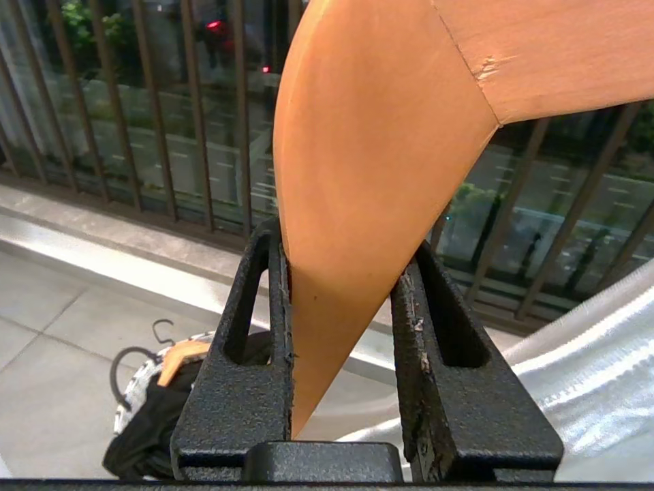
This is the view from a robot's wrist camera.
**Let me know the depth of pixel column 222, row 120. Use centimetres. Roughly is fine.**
110 cm

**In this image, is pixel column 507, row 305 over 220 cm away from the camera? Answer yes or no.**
No

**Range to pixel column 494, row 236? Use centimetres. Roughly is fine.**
102 cm

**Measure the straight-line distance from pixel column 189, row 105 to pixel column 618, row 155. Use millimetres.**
936 mm

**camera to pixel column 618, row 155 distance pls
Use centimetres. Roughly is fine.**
85 cm

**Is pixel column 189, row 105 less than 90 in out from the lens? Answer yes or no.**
Yes

